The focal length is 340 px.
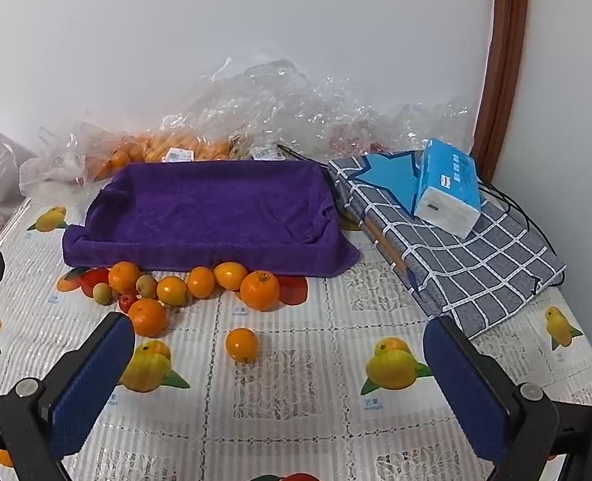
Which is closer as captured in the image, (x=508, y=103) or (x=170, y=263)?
(x=170, y=263)

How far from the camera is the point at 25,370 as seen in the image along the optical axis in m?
0.267

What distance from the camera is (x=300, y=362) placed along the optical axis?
0.319 m

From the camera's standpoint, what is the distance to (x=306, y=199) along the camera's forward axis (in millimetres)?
511

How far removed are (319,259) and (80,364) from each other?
331 mm

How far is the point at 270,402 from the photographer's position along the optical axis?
0.283 meters

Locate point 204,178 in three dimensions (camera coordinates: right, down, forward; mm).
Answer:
(-152, -102, 542)

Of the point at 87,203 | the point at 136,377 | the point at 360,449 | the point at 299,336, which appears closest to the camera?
the point at 360,449

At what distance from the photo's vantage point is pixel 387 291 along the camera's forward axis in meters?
0.391

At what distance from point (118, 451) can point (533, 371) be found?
425 mm

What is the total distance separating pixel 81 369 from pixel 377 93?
0.680m

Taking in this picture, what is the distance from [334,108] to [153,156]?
0.353m

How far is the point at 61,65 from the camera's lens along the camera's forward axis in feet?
1.709

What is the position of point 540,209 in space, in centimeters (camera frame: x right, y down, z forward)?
(49.4, -5.4, 55.4)

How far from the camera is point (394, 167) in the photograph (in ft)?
1.730

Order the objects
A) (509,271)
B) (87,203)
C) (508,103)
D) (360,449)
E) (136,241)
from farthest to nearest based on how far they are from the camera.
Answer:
(508,103), (87,203), (136,241), (509,271), (360,449)

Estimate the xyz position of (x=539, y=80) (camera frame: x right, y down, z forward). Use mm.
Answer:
(484, -300, 485)

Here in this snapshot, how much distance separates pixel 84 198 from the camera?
511 mm

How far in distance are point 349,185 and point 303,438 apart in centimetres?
33.2

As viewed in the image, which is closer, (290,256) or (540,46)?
(290,256)

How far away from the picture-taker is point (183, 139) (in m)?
0.597

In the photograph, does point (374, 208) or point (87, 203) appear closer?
point (374, 208)

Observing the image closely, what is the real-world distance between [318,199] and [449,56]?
0.441 meters
